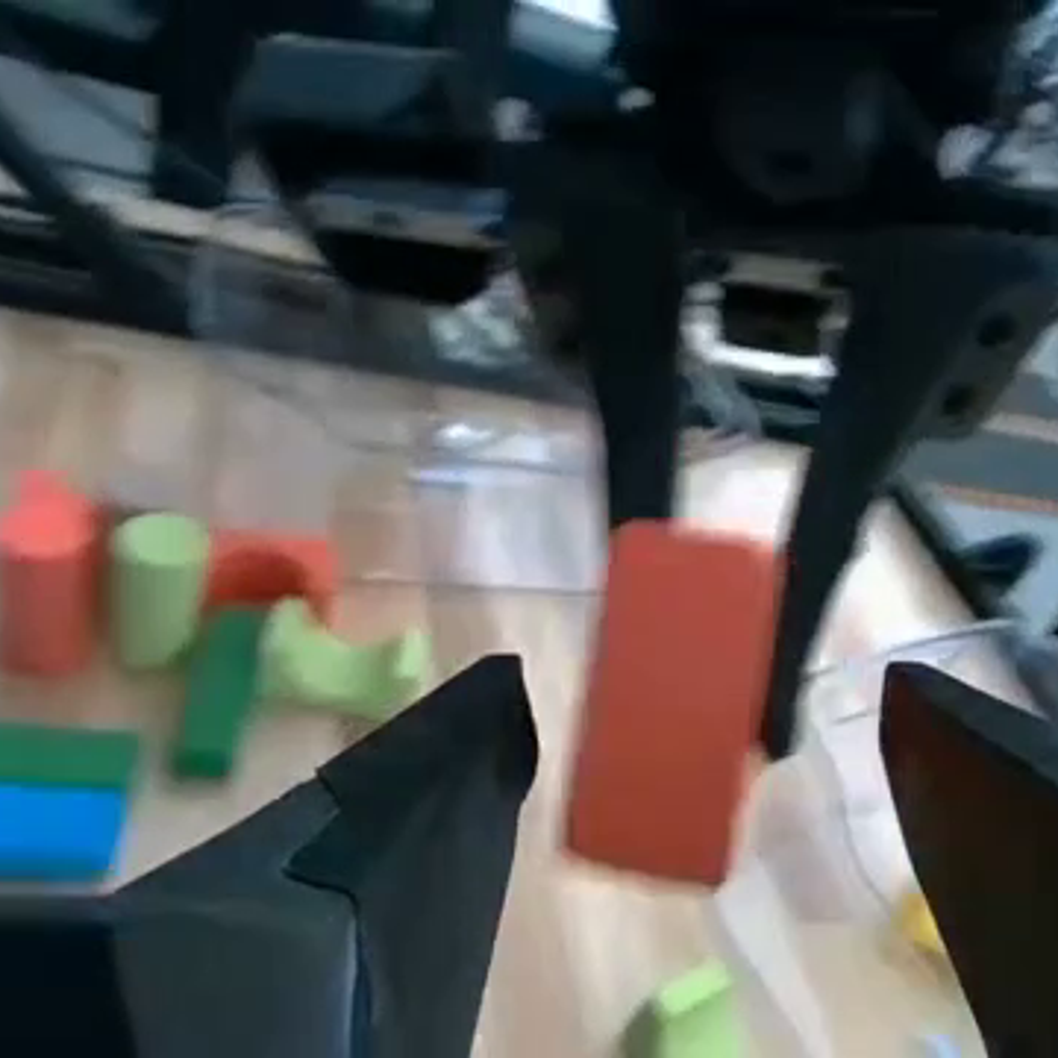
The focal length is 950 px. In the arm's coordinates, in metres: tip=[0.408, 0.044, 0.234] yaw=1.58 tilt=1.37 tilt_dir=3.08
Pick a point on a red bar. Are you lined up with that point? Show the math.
Red bar: at (668, 700)
Where the gripper would land, going straight down: (713, 703)
Gap right in the picture ≈ -0.005 m
Gap up in the picture ≈ 0.001 m
Picture right, in the arm's axes = (cos(yaw), sin(yaw)) = (cos(1.58), sin(1.58)) = (-0.009, 1.000)
Picture up, in the arm's axes = (-sin(yaw), cos(yaw)) = (-1.000, -0.009)
Move = gap right × picture right + gap up × picture up = -0.005 × (-0.009, 1.000) + 0.001 × (-1.000, -0.009) = (-0.001, -0.005) m
Goal = tip + move = (0.408, 0.044) + (-0.001, -0.005) = (0.407, 0.039) m
Distance to move = √((-0.001)² + (-0.005)²) = 0.005 m
Lined up (within 0.02 m)? 0.005 < 0.02, so yes
